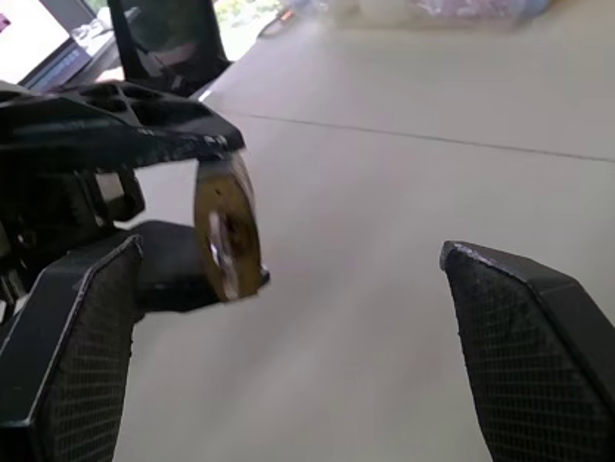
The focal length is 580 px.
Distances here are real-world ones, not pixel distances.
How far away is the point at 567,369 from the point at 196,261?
0.098 metres

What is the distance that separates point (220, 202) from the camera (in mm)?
107

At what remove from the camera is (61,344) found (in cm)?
6.2

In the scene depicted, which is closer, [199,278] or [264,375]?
[199,278]

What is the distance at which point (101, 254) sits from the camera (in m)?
0.083

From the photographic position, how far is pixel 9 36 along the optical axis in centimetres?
120.0

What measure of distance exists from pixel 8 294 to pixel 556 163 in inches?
10.06

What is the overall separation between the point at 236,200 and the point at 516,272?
0.161ft

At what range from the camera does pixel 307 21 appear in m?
0.629

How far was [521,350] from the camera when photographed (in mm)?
78

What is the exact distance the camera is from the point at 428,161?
1.176 ft

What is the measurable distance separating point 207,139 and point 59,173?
50 millimetres

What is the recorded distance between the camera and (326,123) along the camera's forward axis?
1.526 ft

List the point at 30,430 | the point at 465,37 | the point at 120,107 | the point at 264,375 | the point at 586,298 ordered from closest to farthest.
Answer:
the point at 30,430 → the point at 586,298 → the point at 120,107 → the point at 264,375 → the point at 465,37

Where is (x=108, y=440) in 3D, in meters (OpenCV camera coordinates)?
(-0.027, 0.028, 0.076)

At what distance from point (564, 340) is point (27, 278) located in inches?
5.02

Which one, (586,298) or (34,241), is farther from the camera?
(34,241)

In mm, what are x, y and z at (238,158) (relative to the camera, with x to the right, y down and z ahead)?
(-13, -13, 108)

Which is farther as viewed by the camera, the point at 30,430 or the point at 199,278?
the point at 199,278

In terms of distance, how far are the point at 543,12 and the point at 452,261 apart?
349 millimetres

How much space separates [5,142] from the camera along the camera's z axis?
0.440ft

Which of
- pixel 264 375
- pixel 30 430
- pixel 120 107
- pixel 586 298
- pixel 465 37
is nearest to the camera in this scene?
pixel 30 430

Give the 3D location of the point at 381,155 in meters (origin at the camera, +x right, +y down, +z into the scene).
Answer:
(0.047, -0.049, 0.390)
